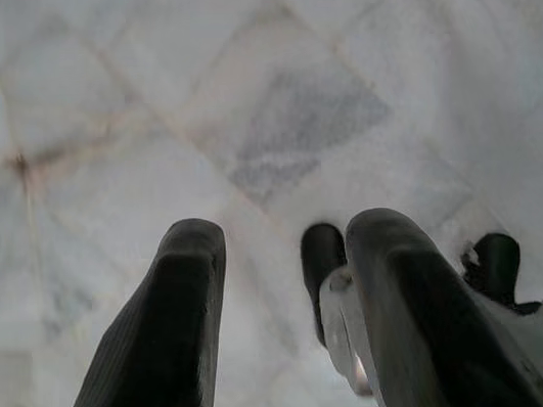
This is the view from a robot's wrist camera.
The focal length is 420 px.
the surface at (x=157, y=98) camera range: 0.642 metres
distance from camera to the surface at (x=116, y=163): 0.652 metres
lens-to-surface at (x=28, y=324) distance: 0.681 metres
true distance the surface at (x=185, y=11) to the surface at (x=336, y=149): 0.314 metres
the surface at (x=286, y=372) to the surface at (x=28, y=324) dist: 0.442 metres
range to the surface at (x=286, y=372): 0.653 metres
